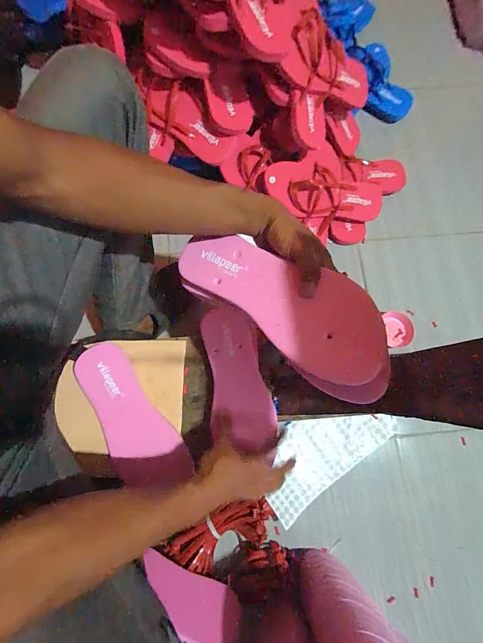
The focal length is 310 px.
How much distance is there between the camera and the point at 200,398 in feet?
1.619

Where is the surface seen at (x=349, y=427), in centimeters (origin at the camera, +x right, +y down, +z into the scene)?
(20.3, 19.9, 58.5)

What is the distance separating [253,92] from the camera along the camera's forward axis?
517mm

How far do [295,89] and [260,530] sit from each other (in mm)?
713

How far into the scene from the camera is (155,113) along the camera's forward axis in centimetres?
56.1

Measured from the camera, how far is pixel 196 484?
33.9cm

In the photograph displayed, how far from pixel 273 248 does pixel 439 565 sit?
2.018 ft

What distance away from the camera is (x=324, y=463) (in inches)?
22.41

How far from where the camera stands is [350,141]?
66.1 cm

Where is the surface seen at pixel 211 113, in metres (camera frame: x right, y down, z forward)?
(-0.053, -0.370, 0.555)

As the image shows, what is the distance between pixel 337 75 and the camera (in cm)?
53.8

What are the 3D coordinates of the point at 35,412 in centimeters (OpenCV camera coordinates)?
(-23.4, 10.3, 35.4)

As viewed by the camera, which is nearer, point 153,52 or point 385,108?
point 153,52

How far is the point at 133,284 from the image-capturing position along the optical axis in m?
0.462

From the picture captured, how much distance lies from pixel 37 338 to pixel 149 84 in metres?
0.464

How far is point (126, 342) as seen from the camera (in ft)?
1.623

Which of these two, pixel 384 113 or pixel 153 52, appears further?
pixel 384 113

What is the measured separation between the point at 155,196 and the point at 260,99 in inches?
13.78

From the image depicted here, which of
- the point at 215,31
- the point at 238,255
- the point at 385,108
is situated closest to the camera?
the point at 238,255

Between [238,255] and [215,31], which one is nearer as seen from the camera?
[238,255]

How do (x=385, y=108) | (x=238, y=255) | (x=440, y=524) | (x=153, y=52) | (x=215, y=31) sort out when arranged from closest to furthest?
(x=238, y=255) → (x=215, y=31) → (x=153, y=52) → (x=440, y=524) → (x=385, y=108)

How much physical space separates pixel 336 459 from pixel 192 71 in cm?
70.6

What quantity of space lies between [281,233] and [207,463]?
0.894ft
